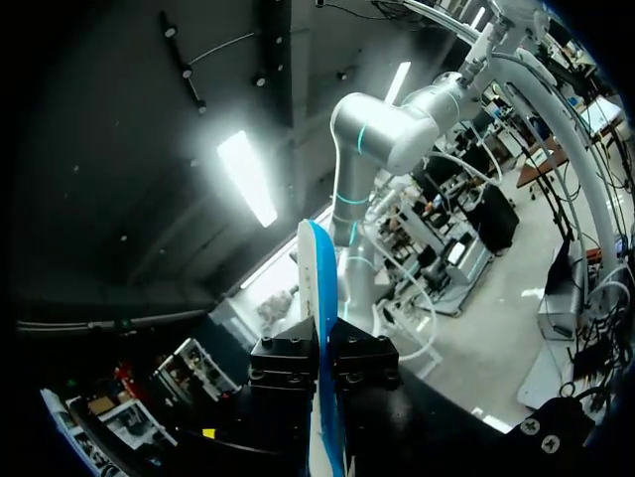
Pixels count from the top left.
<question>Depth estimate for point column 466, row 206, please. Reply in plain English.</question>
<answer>The depth of point column 466, row 206 is 1720 mm.</answer>
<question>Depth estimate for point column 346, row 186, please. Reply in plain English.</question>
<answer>The depth of point column 346, row 186 is 451 mm.</answer>
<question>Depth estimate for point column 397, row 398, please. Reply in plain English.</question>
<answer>The depth of point column 397, row 398 is 61 mm.</answer>
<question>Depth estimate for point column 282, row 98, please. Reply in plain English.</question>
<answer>The depth of point column 282, row 98 is 2375 mm.</answer>
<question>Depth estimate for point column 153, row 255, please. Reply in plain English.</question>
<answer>The depth of point column 153, row 255 is 2506 mm.</answer>
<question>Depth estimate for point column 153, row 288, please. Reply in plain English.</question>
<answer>The depth of point column 153, row 288 is 3179 mm.</answer>
